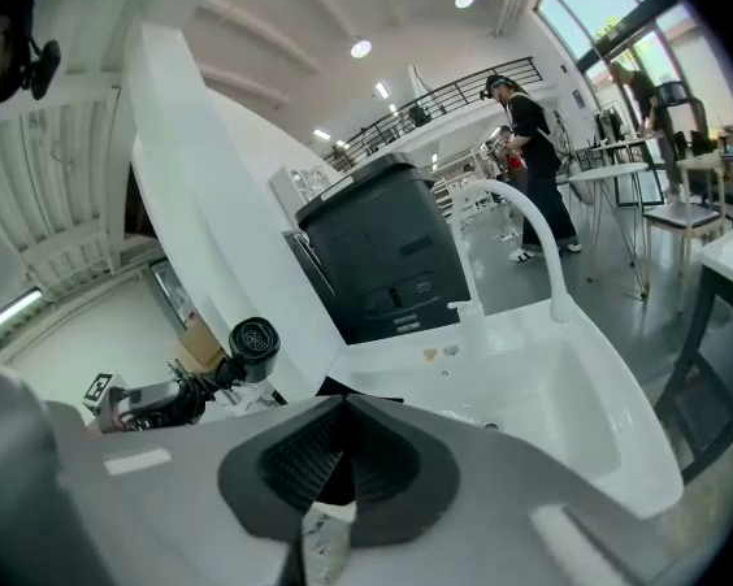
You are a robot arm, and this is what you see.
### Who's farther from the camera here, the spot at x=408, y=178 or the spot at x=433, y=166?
the spot at x=433, y=166

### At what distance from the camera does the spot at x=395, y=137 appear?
4.80 m

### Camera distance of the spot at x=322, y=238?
0.79 m

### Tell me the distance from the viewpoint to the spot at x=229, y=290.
0.48 m

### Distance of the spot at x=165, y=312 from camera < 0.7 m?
no

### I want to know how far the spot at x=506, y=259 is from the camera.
2.28 m

